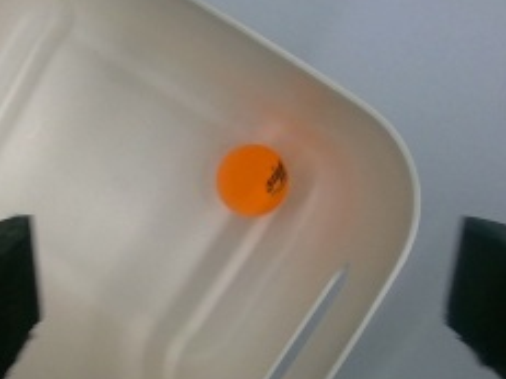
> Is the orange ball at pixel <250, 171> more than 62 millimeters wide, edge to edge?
no
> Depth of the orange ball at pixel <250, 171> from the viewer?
about 28.9 centimeters
